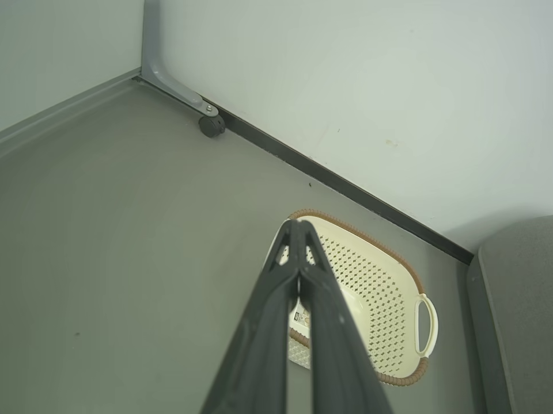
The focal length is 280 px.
From the camera's viewpoint, the farther of pixel 232,172 and pixel 102,306 is pixel 232,172.
The depth of pixel 545,241 minus the depth of pixel 90,292 comes out to 10.7cm.
The camera is separated from pixel 252,187 by 70.5cm.
Judging by eye, pixel 156,273 is 50.0cm from the camera.
